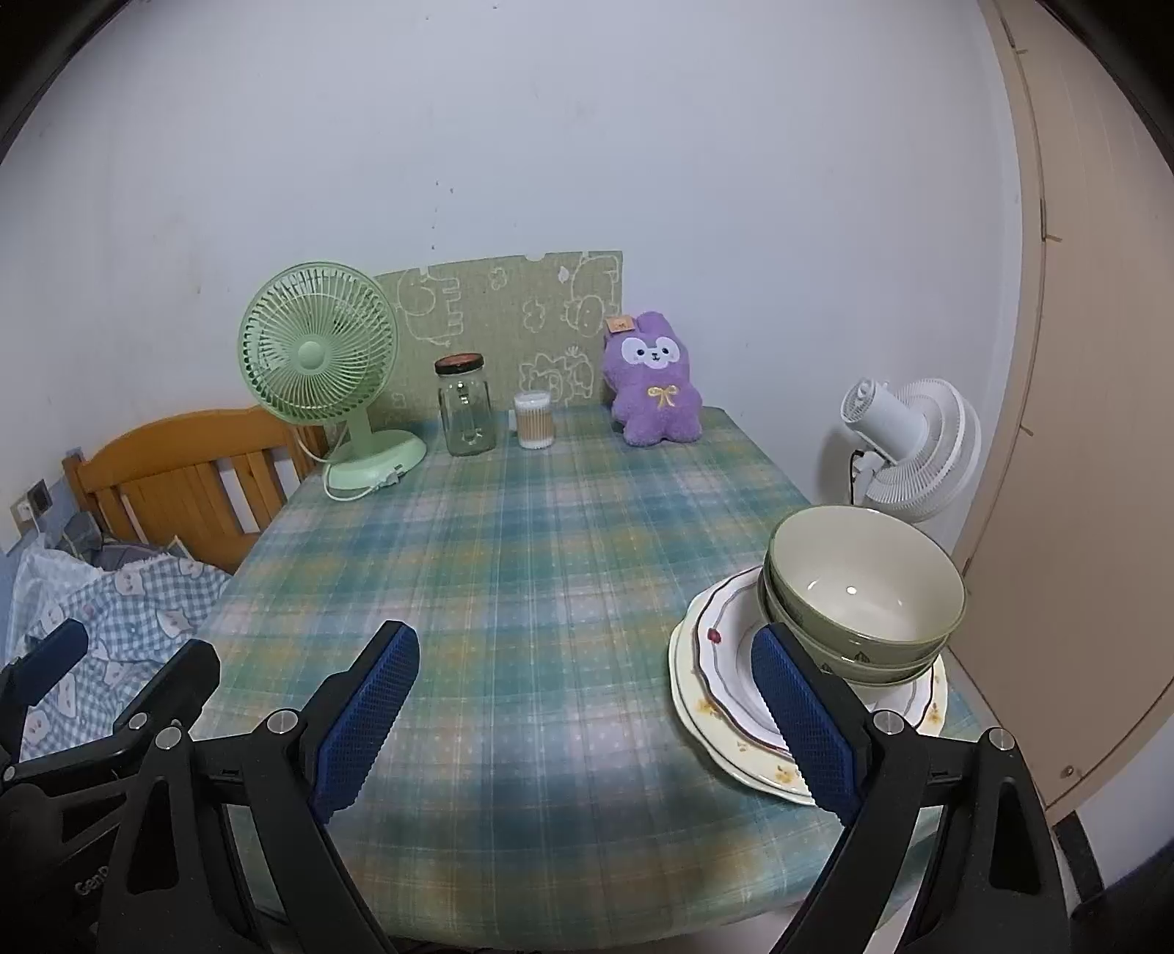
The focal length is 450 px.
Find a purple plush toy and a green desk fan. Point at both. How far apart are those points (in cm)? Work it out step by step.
Purple plush toy: at (646, 362), depth ≈ 64.4 cm
Green desk fan: at (320, 336), depth ≈ 44.4 cm
Gap across the image ≈ 40.4 cm
Depth gap = 64.4 - 44.4 = 20.0 cm
Straight-line distance = √(gap across the image² + depth gap²) = √(40.4² + 20.0²) = 45.1 cm
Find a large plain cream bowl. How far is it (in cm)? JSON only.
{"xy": [866, 584], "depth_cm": 25.2}
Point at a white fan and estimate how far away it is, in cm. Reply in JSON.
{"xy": [923, 432], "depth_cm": 63.3}
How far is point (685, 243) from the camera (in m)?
0.648
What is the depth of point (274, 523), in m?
0.520
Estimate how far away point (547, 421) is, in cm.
65.3
